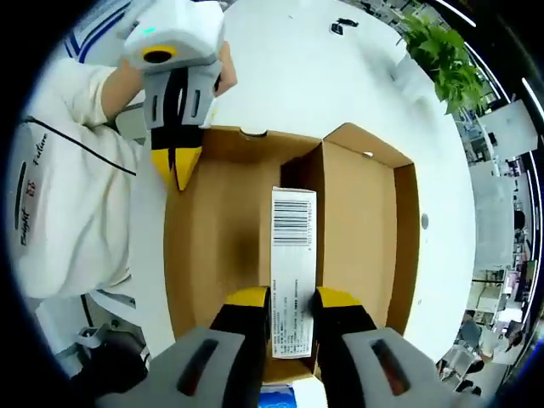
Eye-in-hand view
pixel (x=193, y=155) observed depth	12.3 cm
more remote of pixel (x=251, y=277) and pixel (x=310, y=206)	Pixel (x=251, y=277)
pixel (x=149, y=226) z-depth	19.2 cm
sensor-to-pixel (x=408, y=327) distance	21.1 cm
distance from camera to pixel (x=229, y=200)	19.5 cm
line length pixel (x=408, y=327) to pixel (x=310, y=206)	31.4 cm
